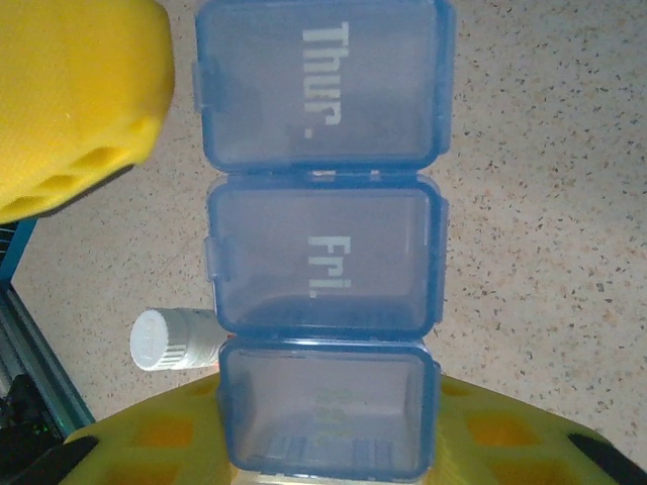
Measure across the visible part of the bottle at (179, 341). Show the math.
Physical size ≈ 4.1 cm
Edge pixels: (179, 308), (179, 369)
Size in pixels = 369 − 308 = 61 px
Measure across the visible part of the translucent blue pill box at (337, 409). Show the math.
Physical size ≈ 3.9 cm
Edge pixels: (221, 406), (436, 413)
Size in pixels = √((436 − 221)² + (413 − 406)²) = 215 px
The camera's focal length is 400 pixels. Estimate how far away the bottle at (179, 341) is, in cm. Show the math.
Depth = focal length × physical size / size in pixels = 400 × 4.1 / 61 = 26.9 cm
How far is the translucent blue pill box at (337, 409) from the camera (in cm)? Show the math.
Depth = focal length × physical size / size in pixels = 400 × 3.9 / 215 = 7.3 cm
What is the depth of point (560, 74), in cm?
23.7
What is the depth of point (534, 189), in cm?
23.4
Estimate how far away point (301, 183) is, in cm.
6.3
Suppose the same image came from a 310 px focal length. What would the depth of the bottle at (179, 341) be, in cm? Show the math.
Depth = focal length × physical size / size in pixels = 310 × 4.1 / 61 = 20.8 cm
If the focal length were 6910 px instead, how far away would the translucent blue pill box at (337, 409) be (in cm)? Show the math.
Depth = focal length × physical size / size in pixels = 6910 × 3.9 / 215 = 125.3 cm
